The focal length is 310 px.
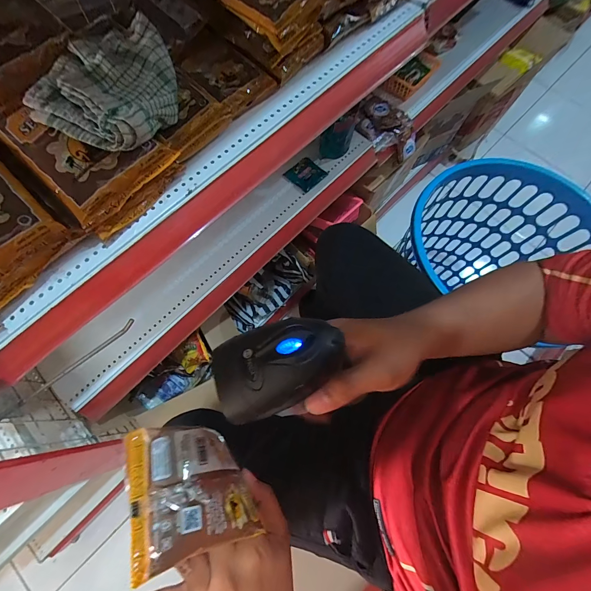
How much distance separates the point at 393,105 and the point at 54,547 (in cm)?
152.9

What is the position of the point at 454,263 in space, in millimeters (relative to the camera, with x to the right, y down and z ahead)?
(536, -107, 1096)

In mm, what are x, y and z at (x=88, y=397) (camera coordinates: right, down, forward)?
(-397, 196, 553)

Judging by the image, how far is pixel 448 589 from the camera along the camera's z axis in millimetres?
326

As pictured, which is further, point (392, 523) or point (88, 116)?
point (392, 523)

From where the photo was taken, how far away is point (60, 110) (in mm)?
315

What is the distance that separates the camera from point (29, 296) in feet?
1.096

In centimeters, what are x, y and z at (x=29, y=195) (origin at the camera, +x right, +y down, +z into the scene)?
(-28.8, -10.8, 31.5)

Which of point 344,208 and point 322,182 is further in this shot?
point 344,208

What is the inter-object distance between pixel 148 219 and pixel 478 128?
1.393 metres

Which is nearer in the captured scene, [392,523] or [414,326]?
[414,326]

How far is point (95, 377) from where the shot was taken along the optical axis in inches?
21.97

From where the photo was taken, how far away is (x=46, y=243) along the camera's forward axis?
0.314 m

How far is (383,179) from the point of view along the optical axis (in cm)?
97.6

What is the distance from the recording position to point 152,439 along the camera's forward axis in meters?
0.229

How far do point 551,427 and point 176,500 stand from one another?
305mm

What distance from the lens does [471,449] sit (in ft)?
1.191

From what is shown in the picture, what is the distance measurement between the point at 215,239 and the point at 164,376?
398 mm

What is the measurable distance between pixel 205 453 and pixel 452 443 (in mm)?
305

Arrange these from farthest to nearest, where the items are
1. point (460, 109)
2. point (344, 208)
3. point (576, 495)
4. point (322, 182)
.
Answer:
1. point (460, 109)
2. point (344, 208)
3. point (322, 182)
4. point (576, 495)

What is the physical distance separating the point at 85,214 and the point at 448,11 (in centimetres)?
71.3

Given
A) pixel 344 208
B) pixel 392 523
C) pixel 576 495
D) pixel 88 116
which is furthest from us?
pixel 344 208

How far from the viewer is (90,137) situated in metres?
0.320
